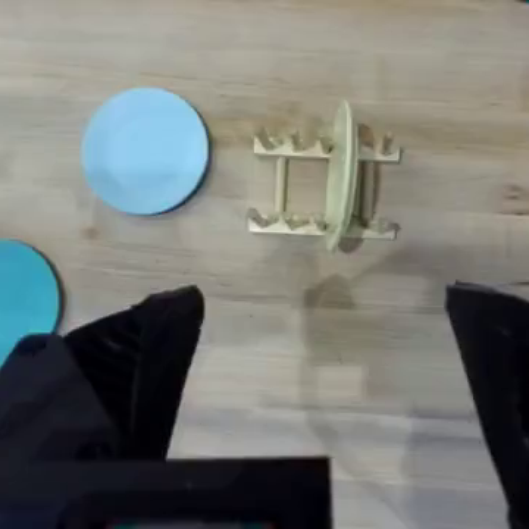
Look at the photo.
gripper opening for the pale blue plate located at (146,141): 0.11 m.
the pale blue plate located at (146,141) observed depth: 0.48 m.
